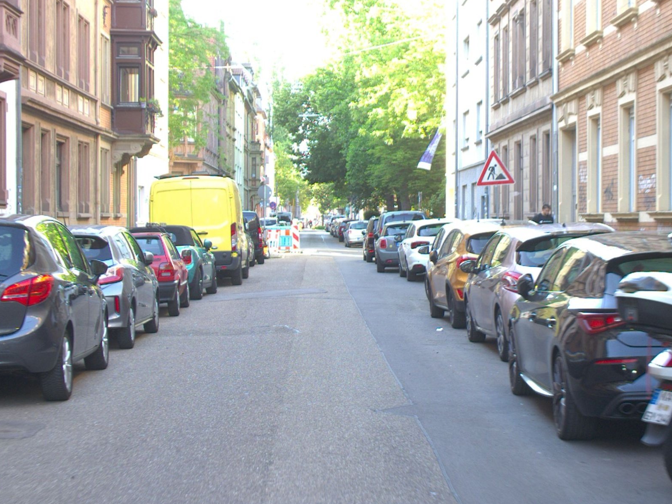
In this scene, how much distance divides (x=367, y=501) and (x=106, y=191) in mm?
34565

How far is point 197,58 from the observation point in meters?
68.6

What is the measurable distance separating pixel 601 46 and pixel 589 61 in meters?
1.63

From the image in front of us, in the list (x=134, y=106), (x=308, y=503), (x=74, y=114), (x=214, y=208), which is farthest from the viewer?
(x=134, y=106)

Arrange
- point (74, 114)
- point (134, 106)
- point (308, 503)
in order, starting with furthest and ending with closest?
point (134, 106)
point (74, 114)
point (308, 503)

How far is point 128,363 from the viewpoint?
53.3ft

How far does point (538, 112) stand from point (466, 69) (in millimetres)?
21464

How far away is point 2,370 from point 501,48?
122 ft

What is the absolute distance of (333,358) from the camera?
16531mm

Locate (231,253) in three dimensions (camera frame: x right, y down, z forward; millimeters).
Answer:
(-2330, 40, 32578)

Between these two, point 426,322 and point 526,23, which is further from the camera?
point 526,23

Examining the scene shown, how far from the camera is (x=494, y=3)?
164 ft

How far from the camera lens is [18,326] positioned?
11.8 metres

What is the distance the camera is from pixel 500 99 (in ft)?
155

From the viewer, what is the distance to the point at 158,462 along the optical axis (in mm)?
9531

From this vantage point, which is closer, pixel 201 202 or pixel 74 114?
pixel 201 202

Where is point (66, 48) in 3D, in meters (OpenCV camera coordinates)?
(-6.61, -4.97, 35.79)

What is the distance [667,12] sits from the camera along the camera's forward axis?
24247 mm

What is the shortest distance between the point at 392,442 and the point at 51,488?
105 inches

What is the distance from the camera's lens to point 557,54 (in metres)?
36.0

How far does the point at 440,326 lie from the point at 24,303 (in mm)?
10616

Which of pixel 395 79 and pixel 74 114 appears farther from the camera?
pixel 395 79

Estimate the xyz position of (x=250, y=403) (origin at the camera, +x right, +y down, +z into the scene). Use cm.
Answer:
(-73, 129, 1246)
